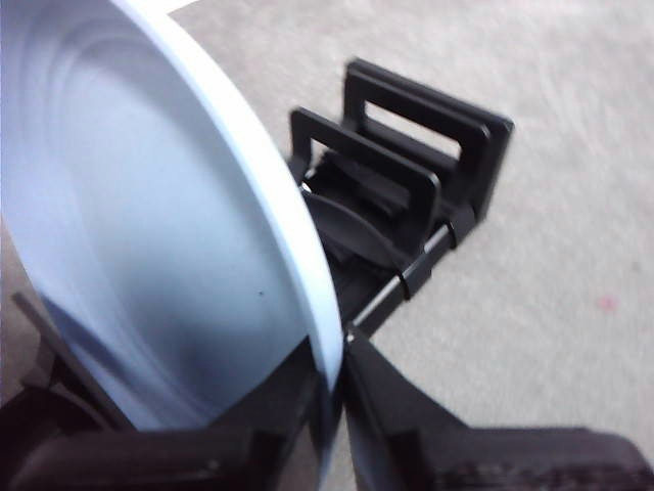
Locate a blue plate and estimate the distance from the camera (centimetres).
(143,236), 16.1 cm
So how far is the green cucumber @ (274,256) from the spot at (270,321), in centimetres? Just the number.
no green cucumber visible
